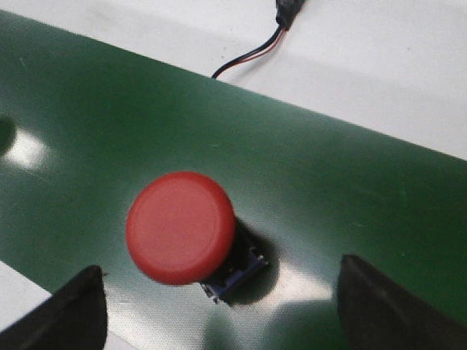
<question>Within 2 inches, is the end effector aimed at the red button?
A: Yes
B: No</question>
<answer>A</answer>
